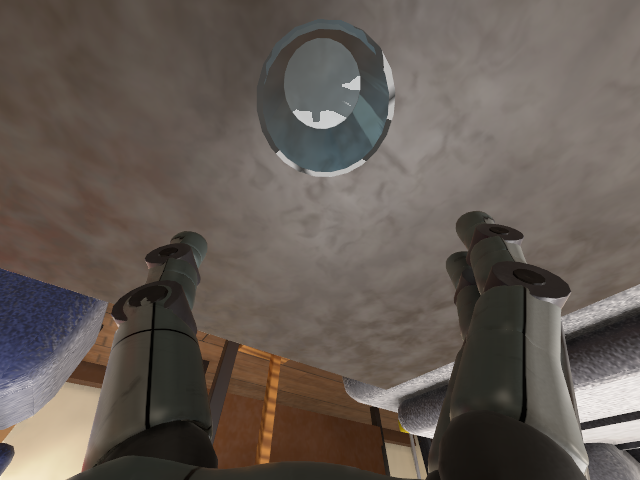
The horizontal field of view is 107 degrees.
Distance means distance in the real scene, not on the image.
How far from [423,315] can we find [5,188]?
1.876ft

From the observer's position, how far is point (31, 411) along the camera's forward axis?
2.761ft

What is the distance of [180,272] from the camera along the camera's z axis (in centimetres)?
9.6

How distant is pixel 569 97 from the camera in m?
0.20

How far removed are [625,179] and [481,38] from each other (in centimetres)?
23.6

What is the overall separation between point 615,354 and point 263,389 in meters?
1.92

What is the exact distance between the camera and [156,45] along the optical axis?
0.18 metres

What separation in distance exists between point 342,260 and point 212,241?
0.565 feet

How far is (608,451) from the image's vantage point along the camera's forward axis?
3.407 feet

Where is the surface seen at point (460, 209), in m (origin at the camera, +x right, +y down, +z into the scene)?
(0.164, -0.036, 0.275)

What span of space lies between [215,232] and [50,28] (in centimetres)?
20.0

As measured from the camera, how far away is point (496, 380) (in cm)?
4.1

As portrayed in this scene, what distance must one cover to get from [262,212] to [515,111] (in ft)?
0.86

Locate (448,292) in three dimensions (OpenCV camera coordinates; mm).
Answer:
(202, 83, 371)

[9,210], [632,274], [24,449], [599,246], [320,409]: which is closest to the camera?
[9,210]

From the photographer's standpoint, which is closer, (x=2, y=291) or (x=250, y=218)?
(x=250, y=218)

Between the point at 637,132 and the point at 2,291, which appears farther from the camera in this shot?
the point at 2,291

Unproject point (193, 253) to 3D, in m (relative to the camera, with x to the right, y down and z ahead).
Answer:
(-0.062, 0.007, 0.115)

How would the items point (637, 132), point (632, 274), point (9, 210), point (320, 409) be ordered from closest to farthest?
point (637, 132) < point (9, 210) < point (632, 274) < point (320, 409)

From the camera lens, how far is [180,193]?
0.26 meters

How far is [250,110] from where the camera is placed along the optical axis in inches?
8.19

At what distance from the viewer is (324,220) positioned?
11.12 inches

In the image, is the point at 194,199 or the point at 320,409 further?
the point at 320,409
